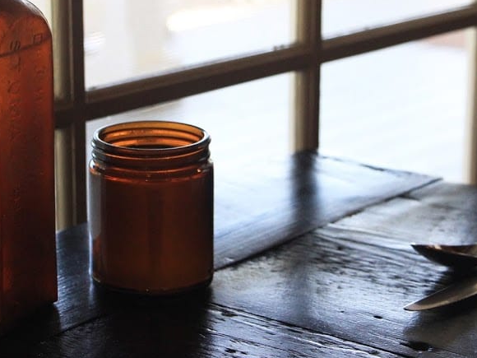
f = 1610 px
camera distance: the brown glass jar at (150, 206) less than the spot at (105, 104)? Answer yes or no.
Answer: yes
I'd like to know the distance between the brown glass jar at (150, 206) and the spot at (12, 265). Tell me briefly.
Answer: Approximately 9.2 cm.
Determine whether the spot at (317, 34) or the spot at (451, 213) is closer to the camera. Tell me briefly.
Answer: Going with the spot at (451, 213).
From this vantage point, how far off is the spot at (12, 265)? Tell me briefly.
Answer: 91.7 cm from the camera.
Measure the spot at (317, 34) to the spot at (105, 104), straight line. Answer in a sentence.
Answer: I get 28.6 cm.
